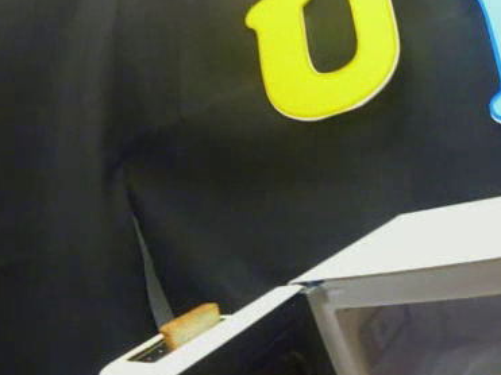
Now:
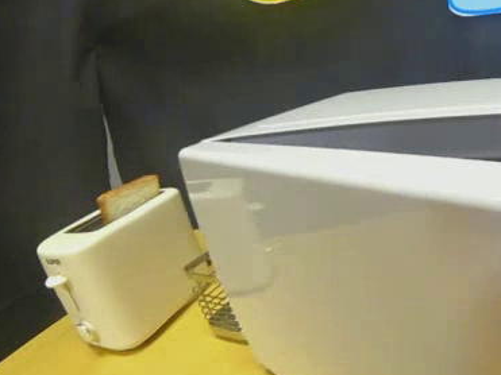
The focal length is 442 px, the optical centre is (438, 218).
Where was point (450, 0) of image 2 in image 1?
[492, 108]
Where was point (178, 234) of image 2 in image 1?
hidden
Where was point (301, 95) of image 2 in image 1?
[358, 215]
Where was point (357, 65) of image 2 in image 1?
[406, 177]
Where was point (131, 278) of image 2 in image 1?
out of view
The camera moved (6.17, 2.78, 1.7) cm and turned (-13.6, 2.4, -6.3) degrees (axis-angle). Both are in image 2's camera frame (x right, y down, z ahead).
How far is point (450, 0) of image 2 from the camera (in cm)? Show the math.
In image 1: (492, 108)
Lens distortion: too large to triangulate
Depth ≈ 53.1 cm
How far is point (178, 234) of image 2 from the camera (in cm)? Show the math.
In image 1: hidden, so can't triangulate
Depth ≈ 52.5 cm
